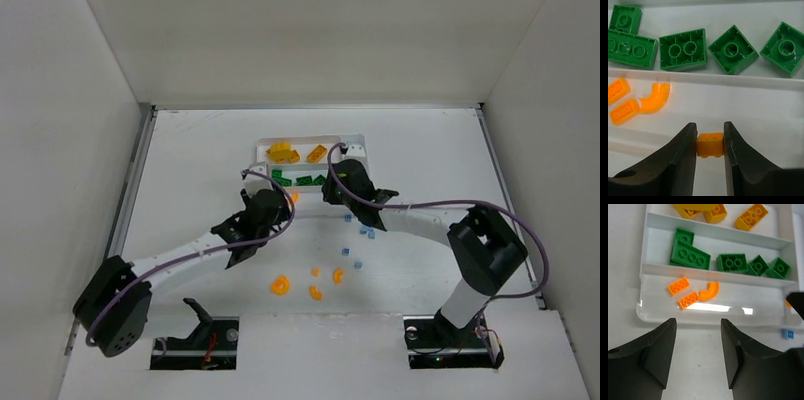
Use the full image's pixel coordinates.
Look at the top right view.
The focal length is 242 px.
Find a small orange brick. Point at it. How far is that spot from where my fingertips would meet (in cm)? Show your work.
Where the fingertips would meet: at (710, 127), depth ≈ 14.9 cm
Small orange brick: at (711, 145), depth ≈ 13.9 cm
Forward = object depth - fingertip depth = 13.9 - 14.9 = -1.0 cm
Right of the fingertips ≈ 0.1 cm
Down from the fingertips ≈ 1.0 cm
Total distance = sqrt(forward^2 + right^2 + down^2) = sqrt((-1.0)^2 + 0.1^2 + 1.0^2) = 1.4 cm
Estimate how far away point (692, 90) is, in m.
0.240
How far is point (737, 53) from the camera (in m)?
0.206
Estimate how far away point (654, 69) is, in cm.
25.6
